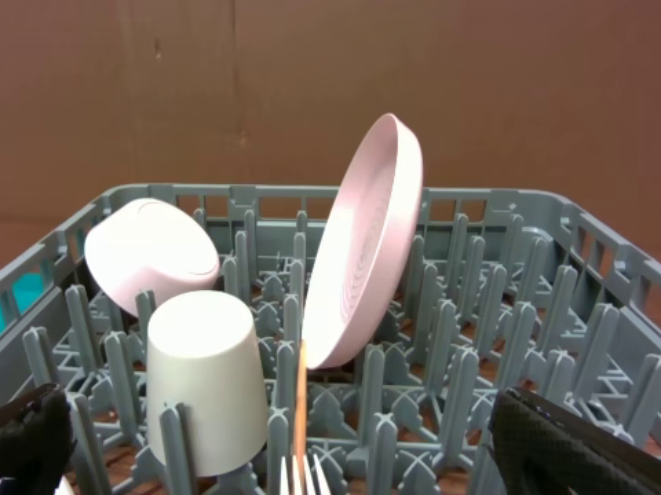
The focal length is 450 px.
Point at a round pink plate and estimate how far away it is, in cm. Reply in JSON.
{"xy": [372, 220], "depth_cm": 36.3}
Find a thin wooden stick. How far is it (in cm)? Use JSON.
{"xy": [299, 447], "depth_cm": 23.6}
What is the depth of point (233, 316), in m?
0.246
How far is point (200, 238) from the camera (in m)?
0.411
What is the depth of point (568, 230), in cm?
43.1
